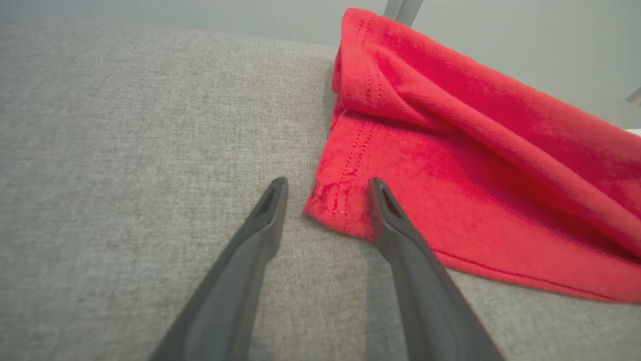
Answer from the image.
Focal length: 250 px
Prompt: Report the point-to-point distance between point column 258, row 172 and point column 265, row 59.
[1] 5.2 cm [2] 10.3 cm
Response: 2

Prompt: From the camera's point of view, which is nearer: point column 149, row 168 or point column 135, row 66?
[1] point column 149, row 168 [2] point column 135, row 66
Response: 1

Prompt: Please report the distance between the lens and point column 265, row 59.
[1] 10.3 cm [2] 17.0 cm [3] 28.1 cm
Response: 2

